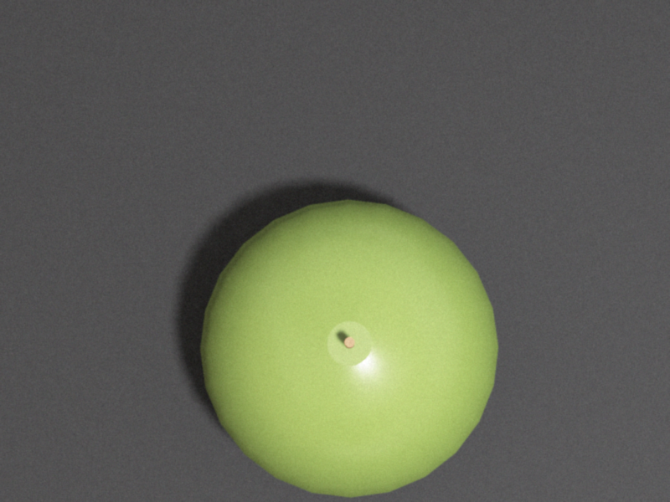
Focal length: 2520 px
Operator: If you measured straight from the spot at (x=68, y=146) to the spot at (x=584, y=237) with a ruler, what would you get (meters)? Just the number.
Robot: 0.148
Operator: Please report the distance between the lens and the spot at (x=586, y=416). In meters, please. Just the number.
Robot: 0.707
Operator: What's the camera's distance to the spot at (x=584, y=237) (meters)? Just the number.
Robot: 0.711
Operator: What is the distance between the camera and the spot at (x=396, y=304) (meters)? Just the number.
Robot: 0.639
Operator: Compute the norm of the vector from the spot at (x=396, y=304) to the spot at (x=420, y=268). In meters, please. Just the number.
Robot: 0.013
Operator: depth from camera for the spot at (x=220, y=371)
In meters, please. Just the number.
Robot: 0.653
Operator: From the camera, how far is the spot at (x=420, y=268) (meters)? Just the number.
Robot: 0.646
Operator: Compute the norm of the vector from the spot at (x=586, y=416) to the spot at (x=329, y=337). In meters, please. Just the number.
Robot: 0.104
